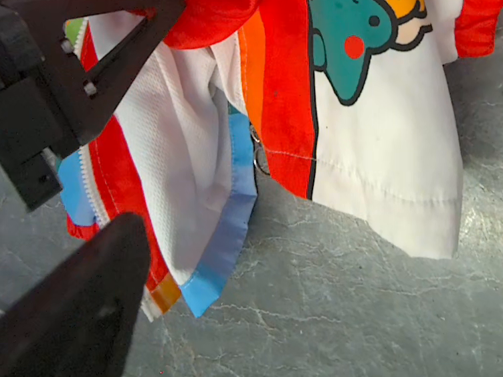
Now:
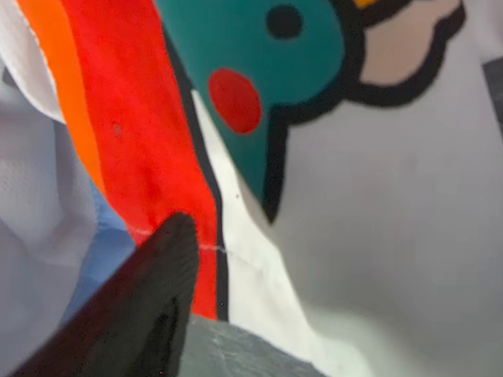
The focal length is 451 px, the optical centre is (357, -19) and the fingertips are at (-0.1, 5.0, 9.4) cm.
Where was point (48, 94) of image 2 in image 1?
[235, 92]
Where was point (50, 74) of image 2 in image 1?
[240, 80]
